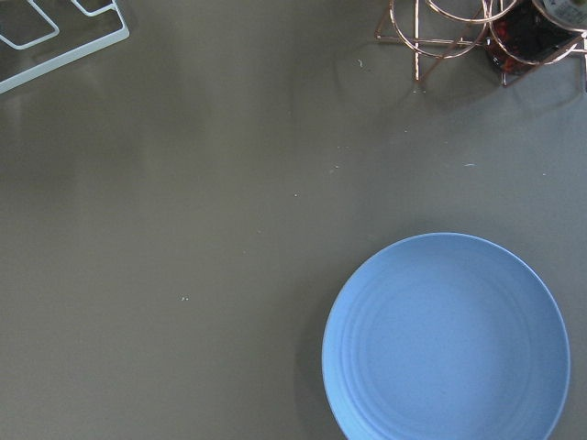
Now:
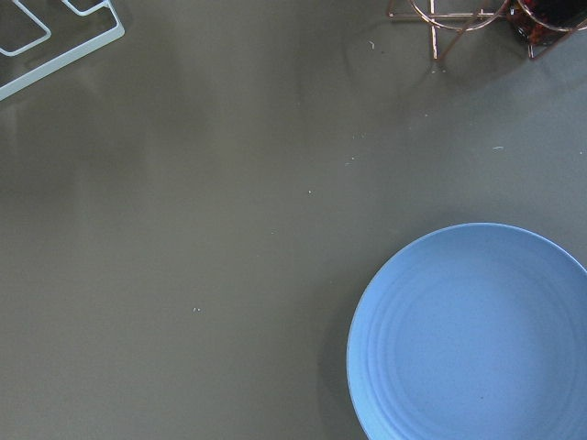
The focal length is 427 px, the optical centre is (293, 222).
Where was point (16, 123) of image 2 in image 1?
[19, 114]
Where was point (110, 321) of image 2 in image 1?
[101, 307]
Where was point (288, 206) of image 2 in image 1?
[275, 208]
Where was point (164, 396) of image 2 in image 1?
[149, 380]
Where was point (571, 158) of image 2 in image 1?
[535, 178]
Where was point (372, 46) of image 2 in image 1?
[360, 64]
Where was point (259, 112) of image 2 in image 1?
[252, 118]
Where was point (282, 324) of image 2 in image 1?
[263, 317]
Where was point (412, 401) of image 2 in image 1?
[379, 394]
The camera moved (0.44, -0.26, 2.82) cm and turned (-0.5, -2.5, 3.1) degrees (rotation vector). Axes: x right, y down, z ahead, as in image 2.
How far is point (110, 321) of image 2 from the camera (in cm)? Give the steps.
Match in image 1: (101, 307)
Lens distortion: small
Without the rotation = (101, 307) rotated by (0.5, 2.5, -3.1) degrees = (128, 311)
Disparity in x = 128 - 110 = 18 px
Pixels from centre = 128 - 293 = -165 px
Depth = (focal length * move right - pixels from centre * move ahead) / disparity = (427 * 0.44 - (-165) * 2.82) / 18 = (187.88 - (-465.3)) / 18 = 653.18 / 18 = 36.3 cm
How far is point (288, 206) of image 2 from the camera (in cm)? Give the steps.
Match in image 1: (275, 208)
Lens distortion: small
Without the rotation = (275, 208) rotated by (0.5, 2.5, -3.1) degrees = (293, 205)
Disparity in x = 293 - 288 = 5 px, too small to triangulate
Depth ~ 37.9 cm
